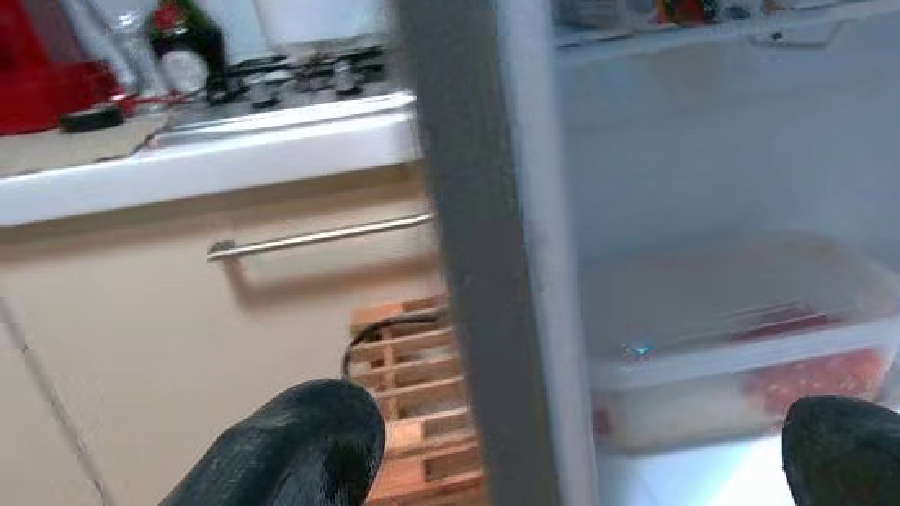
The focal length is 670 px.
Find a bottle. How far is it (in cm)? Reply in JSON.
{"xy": [185, 38], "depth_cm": 87.8}
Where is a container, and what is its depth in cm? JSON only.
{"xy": [711, 333], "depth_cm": 30.7}
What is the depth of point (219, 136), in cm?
56.5
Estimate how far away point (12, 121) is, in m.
0.801
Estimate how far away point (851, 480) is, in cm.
8.2
